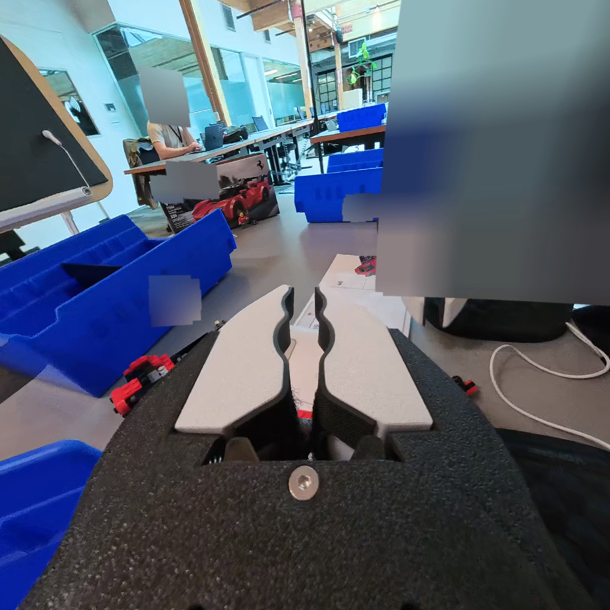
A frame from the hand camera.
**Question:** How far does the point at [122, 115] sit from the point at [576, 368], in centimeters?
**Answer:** Best guess: 632.1 centimeters.

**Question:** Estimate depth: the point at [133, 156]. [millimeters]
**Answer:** Somewhere near 2866 millimeters.

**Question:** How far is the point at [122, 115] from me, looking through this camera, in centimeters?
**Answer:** That's 440.8 centimeters.

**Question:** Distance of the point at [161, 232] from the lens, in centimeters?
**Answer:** Estimated at 320.0 centimeters.

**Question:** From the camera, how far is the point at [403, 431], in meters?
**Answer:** Close to 0.063 meters.

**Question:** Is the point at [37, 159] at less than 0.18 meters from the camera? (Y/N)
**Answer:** N

